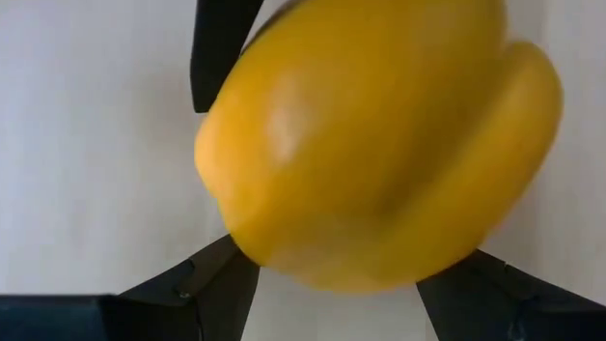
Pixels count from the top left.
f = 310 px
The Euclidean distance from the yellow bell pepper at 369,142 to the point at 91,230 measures 0.120 m.
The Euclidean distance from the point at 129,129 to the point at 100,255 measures 0.051 m.
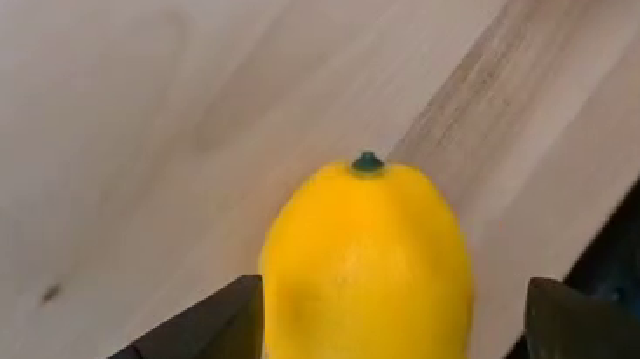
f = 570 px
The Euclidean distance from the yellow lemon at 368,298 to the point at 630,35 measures 0.134 m.
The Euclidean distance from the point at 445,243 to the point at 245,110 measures 0.057 m.
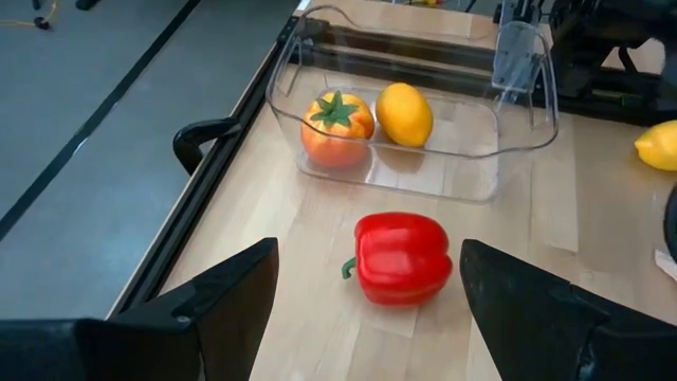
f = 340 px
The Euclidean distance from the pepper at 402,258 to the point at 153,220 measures 1.347 m.
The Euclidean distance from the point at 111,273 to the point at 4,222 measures 0.563 m.
